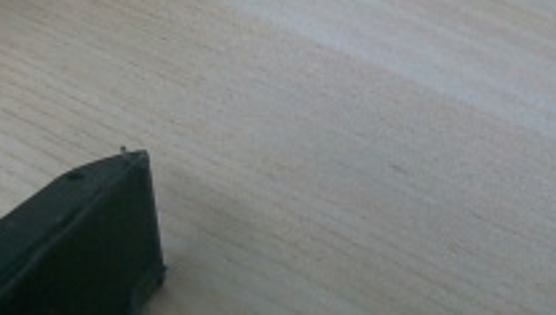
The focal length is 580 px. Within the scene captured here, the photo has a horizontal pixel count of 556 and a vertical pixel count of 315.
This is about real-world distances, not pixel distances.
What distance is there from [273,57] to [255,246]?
3.9cm

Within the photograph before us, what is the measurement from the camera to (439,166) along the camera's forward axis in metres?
0.103

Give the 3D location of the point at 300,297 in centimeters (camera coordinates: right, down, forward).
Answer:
(0.4, 2.3, 9.8)

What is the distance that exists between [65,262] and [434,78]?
2.86 inches

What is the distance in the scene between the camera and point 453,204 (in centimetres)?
10.0

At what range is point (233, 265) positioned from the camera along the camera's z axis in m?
0.102

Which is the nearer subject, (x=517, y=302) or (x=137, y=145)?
(x=517, y=302)

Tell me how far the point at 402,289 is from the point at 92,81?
0.241ft

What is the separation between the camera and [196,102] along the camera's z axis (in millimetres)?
117

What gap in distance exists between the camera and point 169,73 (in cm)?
12.1

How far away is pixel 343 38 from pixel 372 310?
0.181ft

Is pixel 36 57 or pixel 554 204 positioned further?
pixel 36 57

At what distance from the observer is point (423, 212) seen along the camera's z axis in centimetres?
10.0

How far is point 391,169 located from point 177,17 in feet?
0.186

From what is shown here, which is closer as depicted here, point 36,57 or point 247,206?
point 247,206

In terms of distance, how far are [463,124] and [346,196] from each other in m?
0.026

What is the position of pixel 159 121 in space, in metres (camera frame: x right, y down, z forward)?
(-0.022, -0.007, 0.117)

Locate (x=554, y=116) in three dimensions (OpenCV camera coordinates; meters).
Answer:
(0.053, -0.008, 0.103)

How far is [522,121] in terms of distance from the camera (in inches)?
4.10

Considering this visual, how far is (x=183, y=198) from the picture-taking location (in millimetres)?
109

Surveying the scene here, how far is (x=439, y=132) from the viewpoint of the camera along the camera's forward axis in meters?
0.106
